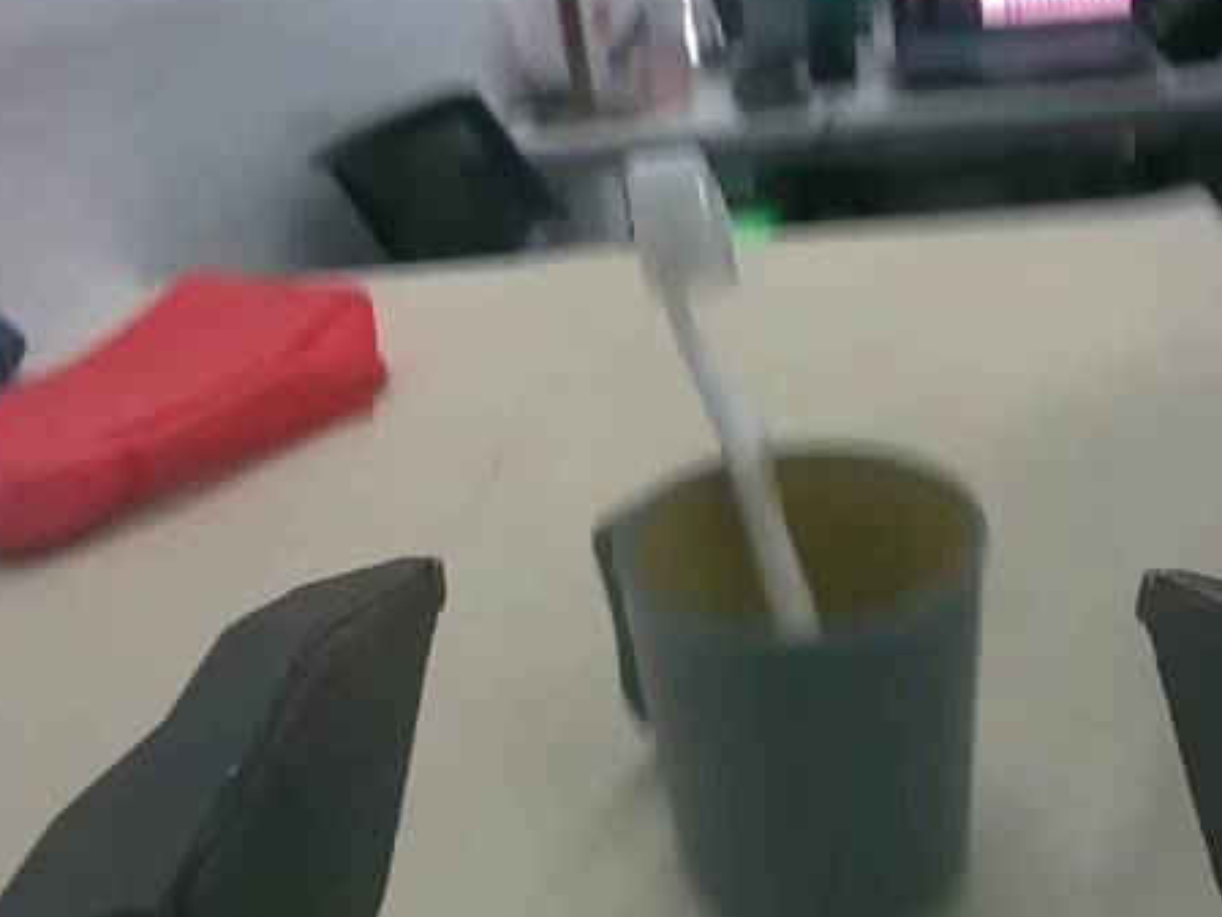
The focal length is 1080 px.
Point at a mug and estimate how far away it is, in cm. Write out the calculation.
Location: (815, 757)
Edges: (649, 724), (975, 660)
Span in the image = √((975 − 649)² + (724 − 660)²) = 332 px
Actual span ≈ 7.4 cm
Distance = focal length × actual span ÷ span in the image = 1080 × 7.4 ÷ 332 = 24.1 cm
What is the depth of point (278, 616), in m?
0.08
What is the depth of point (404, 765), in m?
0.09
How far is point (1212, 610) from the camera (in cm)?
9.1
